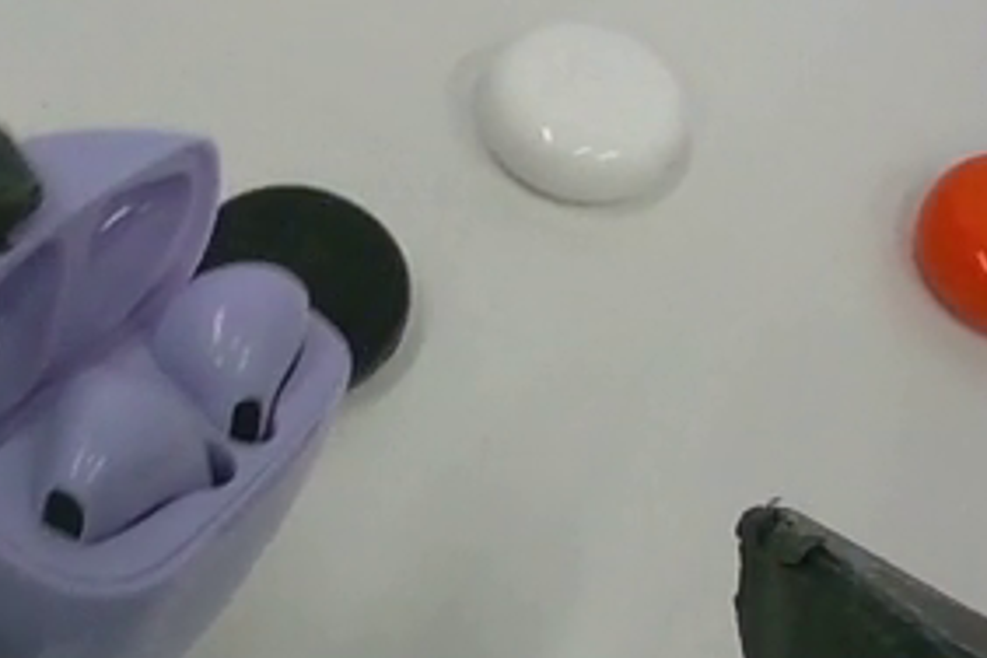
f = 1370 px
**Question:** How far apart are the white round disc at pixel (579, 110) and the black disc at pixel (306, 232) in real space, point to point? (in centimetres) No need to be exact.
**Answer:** 8 centimetres

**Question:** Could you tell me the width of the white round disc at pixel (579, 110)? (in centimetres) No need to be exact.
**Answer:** 5 centimetres

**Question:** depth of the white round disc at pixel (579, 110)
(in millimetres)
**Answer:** 318 millimetres

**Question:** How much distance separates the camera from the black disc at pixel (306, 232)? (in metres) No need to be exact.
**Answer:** 0.29 metres

